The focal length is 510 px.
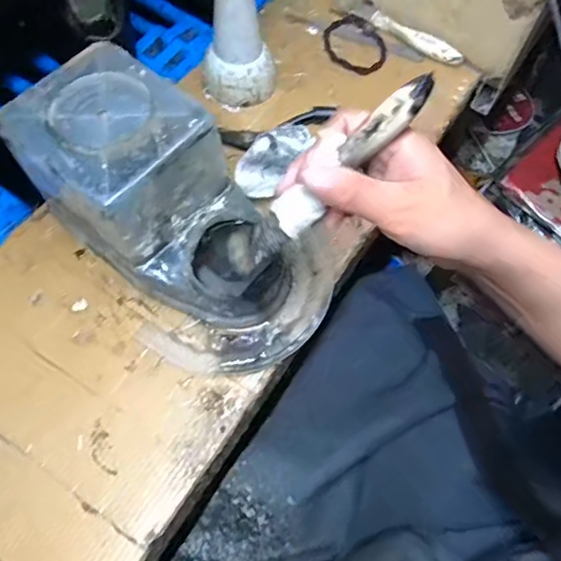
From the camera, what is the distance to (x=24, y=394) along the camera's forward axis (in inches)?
14.79

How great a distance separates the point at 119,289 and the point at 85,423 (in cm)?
9.9

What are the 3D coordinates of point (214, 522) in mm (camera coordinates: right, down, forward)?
(-57, 213, 468)

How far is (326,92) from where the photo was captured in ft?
1.614

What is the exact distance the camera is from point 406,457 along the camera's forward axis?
48.3 centimetres

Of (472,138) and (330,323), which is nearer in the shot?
(330,323)

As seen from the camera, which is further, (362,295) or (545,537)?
(362,295)

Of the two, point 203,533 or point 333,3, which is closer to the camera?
point 203,533

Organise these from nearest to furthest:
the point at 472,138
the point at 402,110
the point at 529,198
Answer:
the point at 402,110 → the point at 529,198 → the point at 472,138

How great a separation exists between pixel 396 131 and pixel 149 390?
0.806 feet

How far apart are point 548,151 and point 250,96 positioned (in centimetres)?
43.4

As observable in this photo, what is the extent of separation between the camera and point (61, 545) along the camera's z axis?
1.107ft

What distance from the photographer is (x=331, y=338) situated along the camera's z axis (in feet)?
1.697

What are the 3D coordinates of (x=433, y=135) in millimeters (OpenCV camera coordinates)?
(144, -136, 469)

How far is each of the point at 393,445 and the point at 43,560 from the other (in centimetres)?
30.0

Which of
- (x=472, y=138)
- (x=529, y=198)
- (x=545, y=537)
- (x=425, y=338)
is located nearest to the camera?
(x=545, y=537)

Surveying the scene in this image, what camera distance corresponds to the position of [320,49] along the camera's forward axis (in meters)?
0.508

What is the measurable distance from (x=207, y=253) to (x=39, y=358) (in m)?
0.141

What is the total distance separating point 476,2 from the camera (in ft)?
1.488

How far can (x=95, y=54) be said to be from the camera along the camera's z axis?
36.0 cm

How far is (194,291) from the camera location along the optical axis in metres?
0.368

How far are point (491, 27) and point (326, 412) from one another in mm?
395

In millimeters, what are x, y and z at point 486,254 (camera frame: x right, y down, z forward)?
(114, -14, 277)
